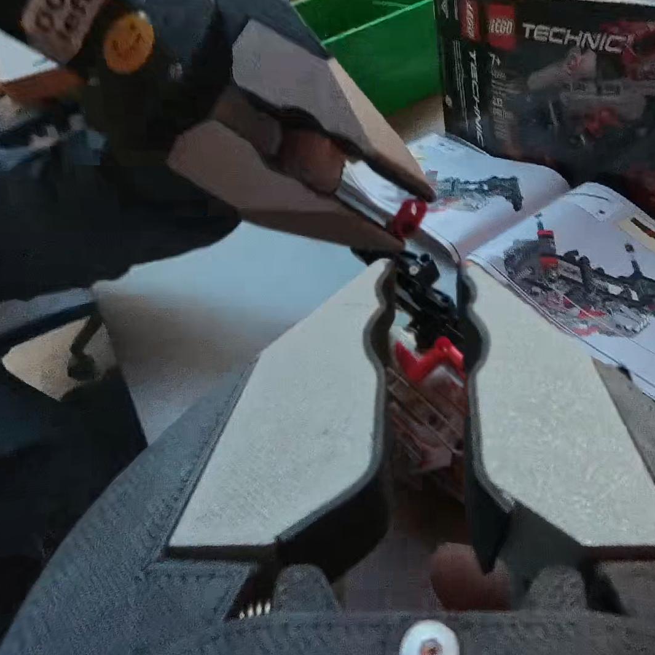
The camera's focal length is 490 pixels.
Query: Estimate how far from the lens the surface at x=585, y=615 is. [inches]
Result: 2
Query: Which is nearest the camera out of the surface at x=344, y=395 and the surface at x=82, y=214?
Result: surface at x=344, y=395
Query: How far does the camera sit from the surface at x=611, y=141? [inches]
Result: 13
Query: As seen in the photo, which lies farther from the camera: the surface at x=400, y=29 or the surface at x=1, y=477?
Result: surface at x=400, y=29
